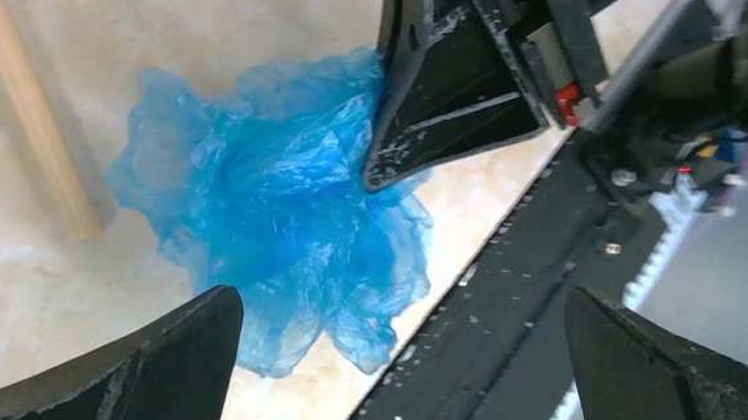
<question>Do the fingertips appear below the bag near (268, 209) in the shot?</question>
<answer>yes</answer>
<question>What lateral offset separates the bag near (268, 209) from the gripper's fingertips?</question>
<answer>left: 47 millimeters</answer>
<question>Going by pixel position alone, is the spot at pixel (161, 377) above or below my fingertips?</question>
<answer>below</answer>
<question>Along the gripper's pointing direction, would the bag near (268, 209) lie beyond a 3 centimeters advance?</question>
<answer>yes</answer>
